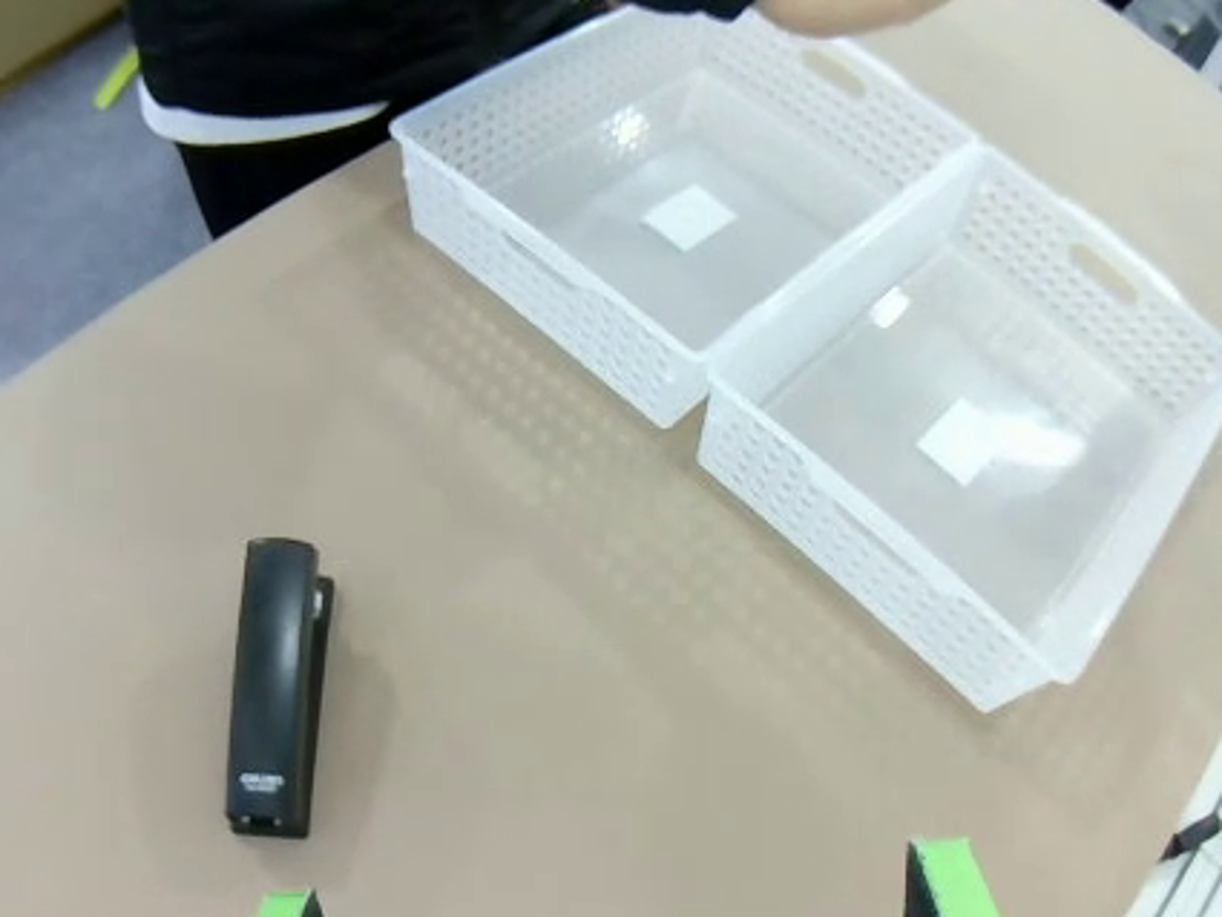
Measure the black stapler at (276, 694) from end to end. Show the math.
Physical size ≈ 11.8 cm
Opposite edges: (262, 836), (293, 541)
Size in the image = √((293 − 262)² + (836 − 541)²) = 297 px
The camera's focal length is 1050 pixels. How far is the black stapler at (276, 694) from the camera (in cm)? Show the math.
Depth = focal length × physical size / size in the image = 1050 × 11.8 / 297 = 41.7 cm
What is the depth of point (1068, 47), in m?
0.765
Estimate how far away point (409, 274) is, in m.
0.556
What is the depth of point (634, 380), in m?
0.514
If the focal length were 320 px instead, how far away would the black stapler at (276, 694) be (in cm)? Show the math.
Depth = focal length × physical size / size in the image = 320 × 11.8 / 297 = 12.7 cm
